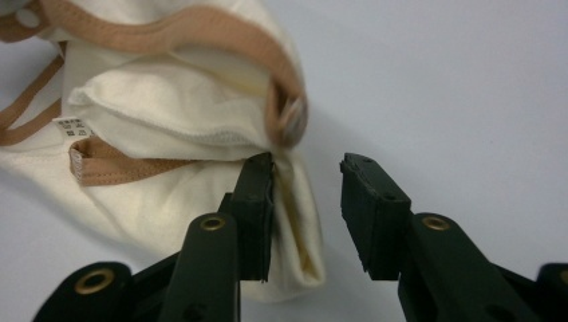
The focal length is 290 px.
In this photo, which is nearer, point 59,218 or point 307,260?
point 307,260

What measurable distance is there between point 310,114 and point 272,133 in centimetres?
7.9

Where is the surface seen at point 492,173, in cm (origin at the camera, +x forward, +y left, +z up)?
(14.8, -10.7, -0.7)

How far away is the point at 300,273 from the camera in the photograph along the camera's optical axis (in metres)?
0.095

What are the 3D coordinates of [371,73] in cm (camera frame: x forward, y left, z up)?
(18.5, -5.6, 5.6)

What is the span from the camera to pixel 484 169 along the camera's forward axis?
149 millimetres

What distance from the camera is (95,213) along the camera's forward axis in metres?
0.123

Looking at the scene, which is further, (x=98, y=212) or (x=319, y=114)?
(x=319, y=114)

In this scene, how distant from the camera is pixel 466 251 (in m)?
0.060

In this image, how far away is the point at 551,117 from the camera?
0.537 ft

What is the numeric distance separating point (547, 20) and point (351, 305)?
9.34 inches

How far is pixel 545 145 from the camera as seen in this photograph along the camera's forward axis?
15.5 centimetres

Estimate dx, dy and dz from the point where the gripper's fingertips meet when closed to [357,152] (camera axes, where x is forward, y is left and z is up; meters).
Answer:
(0.044, -0.031, 0.011)

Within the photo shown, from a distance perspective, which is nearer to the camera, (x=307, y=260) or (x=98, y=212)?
(x=307, y=260)

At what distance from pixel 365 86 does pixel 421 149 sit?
5.2 cm

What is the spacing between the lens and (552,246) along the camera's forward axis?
0.425ft

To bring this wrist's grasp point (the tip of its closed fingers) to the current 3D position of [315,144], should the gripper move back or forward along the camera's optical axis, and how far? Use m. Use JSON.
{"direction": "forward", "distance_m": 0.047}

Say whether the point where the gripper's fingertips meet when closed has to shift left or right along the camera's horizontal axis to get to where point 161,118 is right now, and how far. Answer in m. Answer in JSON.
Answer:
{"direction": "left", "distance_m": 0.050}

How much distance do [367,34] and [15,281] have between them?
0.241 metres

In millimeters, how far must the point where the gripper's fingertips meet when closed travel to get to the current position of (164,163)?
59

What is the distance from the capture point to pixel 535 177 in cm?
14.6

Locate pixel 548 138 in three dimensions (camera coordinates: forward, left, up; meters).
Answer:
(0.157, -0.144, 0.012)

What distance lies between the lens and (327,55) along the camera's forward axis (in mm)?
194

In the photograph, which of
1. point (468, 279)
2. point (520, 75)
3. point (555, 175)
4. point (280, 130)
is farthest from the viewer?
point (520, 75)

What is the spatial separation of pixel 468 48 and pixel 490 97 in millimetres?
42

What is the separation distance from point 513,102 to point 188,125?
0.602ft

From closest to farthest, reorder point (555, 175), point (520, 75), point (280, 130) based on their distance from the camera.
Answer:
point (280, 130)
point (555, 175)
point (520, 75)
